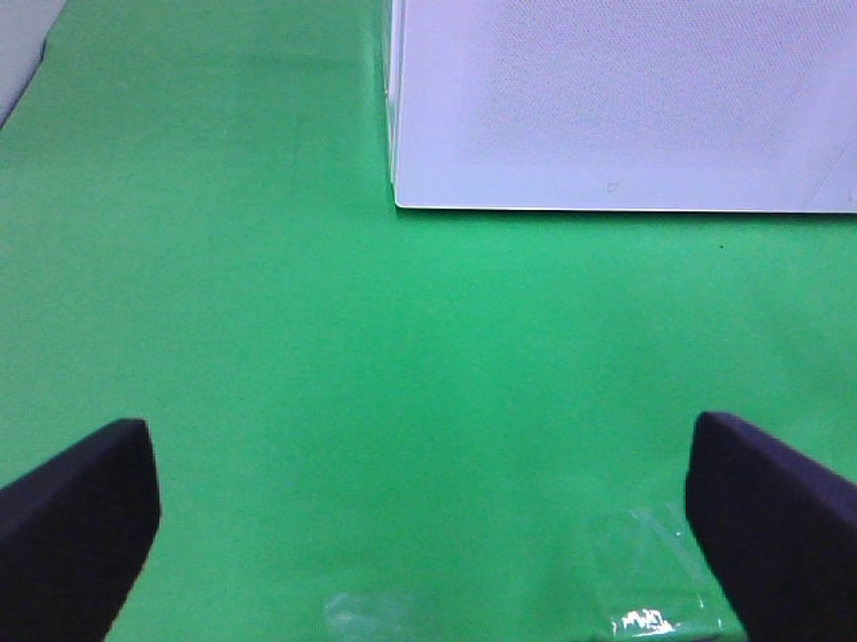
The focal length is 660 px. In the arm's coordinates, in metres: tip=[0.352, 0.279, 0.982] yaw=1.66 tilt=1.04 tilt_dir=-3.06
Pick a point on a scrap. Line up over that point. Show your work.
Scrap: at (648, 597)
Where the gripper would land: below the image
Error right in the image ≈ 0.125 m
Error up in the image ≈ 0.044 m
Image right, in the arm's axes = (cos(yaw), sin(yaw)) = (cos(1.66), sin(1.66)) = (-0.089, 0.996)
Image up, in the arm's axes = (-sin(yaw), cos(yaw)) = (-0.996, -0.089)
Move = error right × image right + error up × image up = 0.125 × (-0.089, 0.996) + 0.044 × (-0.996, -0.089) = (-0.055, 0.121) m
New position = tip + move = (0.352, 0.279) + (-0.055, 0.121) = (0.297, 0.400) m
Length of the move = √((-0.055)² + 0.121²) = 0.133 m
Lined up before the move (within 0.02 m)? 0.133 ≥ 0.02, so no
